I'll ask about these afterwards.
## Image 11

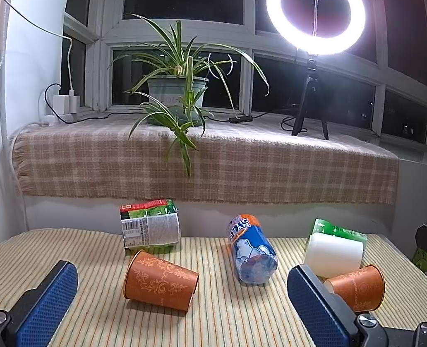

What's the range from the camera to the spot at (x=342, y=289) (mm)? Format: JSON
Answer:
{"result_mm": 291}
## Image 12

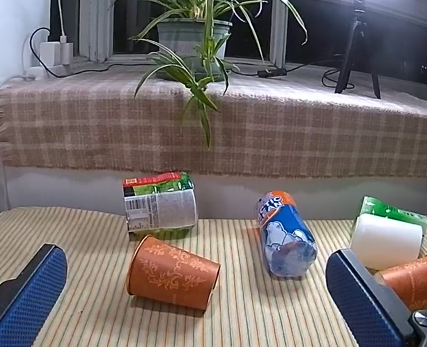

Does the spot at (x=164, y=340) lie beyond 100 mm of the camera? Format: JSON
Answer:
{"result": true}
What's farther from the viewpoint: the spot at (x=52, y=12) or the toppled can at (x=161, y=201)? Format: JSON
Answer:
{"result": "spot at (x=52, y=12)"}
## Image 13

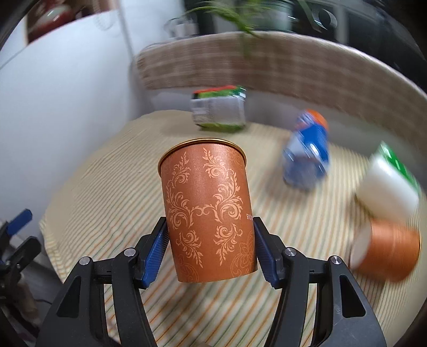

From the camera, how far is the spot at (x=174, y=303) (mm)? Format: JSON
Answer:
{"result_mm": 125}
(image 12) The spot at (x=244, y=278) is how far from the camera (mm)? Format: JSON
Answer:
{"result_mm": 378}
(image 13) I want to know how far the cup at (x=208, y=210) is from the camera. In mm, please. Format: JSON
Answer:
{"result_mm": 84}
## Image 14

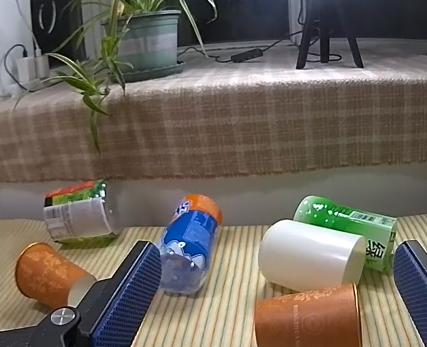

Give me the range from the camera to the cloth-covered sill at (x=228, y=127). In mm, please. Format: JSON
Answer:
{"result_mm": 474}
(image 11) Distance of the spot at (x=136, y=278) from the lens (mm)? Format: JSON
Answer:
{"result_mm": 281}
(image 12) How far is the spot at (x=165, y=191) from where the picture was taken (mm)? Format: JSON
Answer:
{"result_mm": 420}
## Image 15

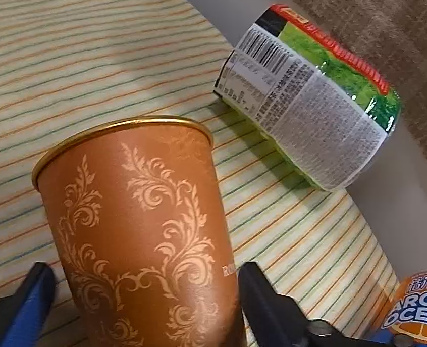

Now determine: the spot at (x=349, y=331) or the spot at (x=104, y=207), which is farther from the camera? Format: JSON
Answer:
{"result": "spot at (x=349, y=331)"}
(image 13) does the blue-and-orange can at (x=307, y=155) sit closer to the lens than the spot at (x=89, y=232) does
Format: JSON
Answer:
{"result": true}
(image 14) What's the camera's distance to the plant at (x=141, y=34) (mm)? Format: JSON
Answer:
{"result_mm": 561}
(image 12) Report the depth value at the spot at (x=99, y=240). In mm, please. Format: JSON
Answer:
{"result_mm": 422}
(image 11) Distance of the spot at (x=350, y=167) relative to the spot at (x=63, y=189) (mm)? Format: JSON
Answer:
{"result_mm": 637}
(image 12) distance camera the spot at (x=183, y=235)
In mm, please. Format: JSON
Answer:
{"result_mm": 454}
